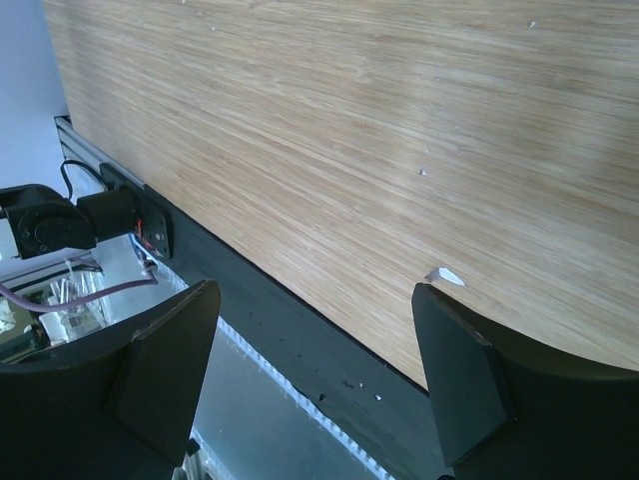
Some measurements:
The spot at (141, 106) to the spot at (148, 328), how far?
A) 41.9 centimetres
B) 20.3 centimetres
A)
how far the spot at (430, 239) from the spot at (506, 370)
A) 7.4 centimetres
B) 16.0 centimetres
B)
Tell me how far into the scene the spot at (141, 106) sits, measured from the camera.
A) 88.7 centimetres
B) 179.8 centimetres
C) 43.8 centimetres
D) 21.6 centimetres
C)
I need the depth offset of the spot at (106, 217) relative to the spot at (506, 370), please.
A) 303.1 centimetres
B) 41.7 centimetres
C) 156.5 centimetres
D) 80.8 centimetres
B)
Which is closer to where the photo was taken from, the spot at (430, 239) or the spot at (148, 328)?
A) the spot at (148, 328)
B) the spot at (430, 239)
A)
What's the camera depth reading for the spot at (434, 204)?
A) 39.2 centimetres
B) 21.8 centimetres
B)
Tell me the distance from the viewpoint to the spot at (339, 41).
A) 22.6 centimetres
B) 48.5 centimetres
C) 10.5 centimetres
A)
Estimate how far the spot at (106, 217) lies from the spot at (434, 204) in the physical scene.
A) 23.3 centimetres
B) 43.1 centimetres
B)
